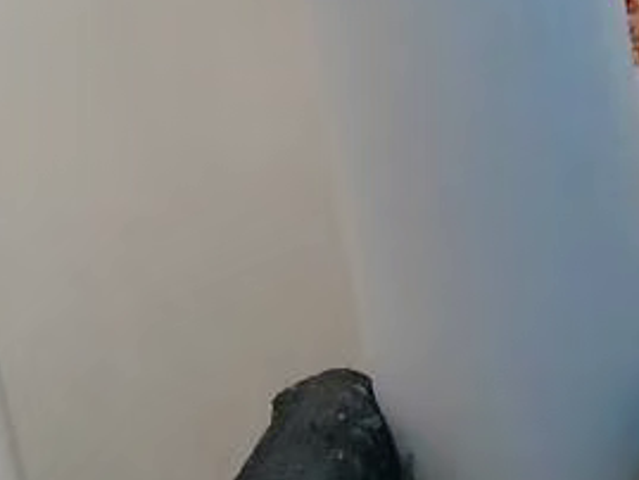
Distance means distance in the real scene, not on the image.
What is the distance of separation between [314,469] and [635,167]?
0.04m

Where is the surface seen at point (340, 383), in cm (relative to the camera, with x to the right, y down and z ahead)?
(0.2, 1.3, 9.0)

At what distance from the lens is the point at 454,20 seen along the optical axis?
77 mm

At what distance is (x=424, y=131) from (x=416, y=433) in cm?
2.6

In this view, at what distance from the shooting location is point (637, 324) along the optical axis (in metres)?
0.08

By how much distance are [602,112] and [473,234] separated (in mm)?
15

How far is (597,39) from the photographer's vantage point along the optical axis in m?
0.08

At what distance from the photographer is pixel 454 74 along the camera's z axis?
3.06 inches

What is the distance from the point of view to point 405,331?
0.275ft

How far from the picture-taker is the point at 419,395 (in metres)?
0.08

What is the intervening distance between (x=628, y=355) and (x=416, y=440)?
0.065ft

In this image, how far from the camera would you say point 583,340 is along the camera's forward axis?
0.08 meters

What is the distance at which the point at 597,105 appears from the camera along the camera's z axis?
7.8 cm

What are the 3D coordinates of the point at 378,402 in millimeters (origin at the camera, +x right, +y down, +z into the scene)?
(5, 15, 87)

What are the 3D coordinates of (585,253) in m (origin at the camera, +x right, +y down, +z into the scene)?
(0.022, 0.001, 0.078)

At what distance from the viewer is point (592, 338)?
3.09 inches
